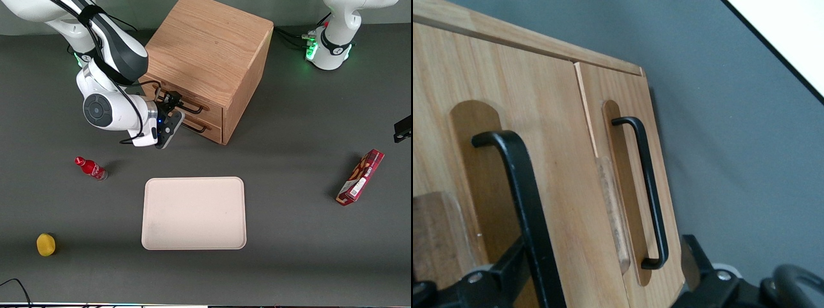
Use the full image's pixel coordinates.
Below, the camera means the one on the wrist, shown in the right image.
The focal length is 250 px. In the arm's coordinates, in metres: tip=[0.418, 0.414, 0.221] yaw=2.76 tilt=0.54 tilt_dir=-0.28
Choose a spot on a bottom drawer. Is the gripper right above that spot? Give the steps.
Bottom drawer: pixel (599, 96)
Where the gripper would land: (700, 163)
Error right in the image ~ -0.074 m
Error up in the image ~ 0.094 m
Image right, in the arm's axes = (cos(yaw), sin(yaw)) = (cos(2.76), sin(2.76)) = (-0.928, 0.372)
Image up, in the arm's axes = (-sin(yaw), cos(yaw)) = (-0.372, -0.928)
Move = error right * image right + error up * image up = -0.074 * (-0.928, 0.372) + 0.094 * (-0.372, -0.928) = (0.034, -0.115) m
Goal = tip + move = (0.418, 0.414) + (0.034, -0.115) = (0.452, 0.299) m
Distance to move = sqrt(0.034**2 + (-0.115)**2) = 0.120 m
Lined up (within 0.02 m)? 0.120 >= 0.02, so no
